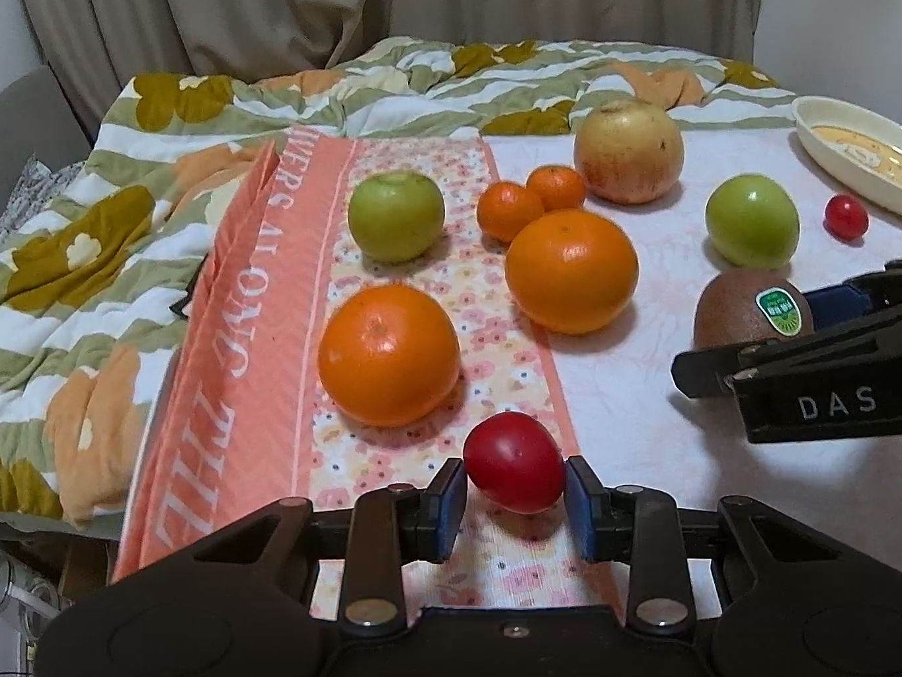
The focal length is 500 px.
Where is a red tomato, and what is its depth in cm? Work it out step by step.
Location: (514, 462)
Edge pixels: (478, 424), (555, 501)
Span in pixels = √((555 - 478)² + (501 - 424)²) = 109 px
True span ≈ 3.4 cm
Distance from the camera = focal length · true span / span in pixels = 500 · 3.4 / 109 = 15.6 cm
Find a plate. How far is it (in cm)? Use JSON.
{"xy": [866, 170], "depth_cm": 28.2}
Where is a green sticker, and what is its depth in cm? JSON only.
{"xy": [778, 307], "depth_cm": 17.3}
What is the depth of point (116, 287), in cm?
56.9
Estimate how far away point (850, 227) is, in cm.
26.8
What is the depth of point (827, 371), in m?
0.097
